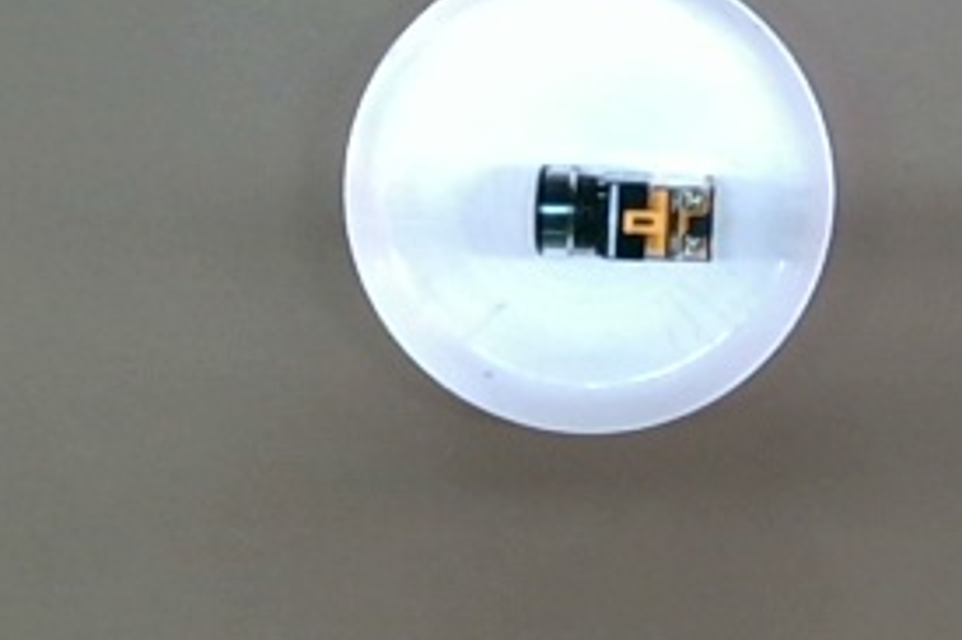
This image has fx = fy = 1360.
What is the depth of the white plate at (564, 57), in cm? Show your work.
Physical size ≈ 18.4 cm
Edge pixels: (344, 190), (830, 190)
Apparent size = 830 − 344 = 486 px
Distance from the camera = focal length × physical size / apparent size = 1360 × 18.4 / 486 = 51.5 cm
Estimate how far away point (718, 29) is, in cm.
50.9
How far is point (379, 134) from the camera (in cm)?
51.2
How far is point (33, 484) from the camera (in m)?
0.547
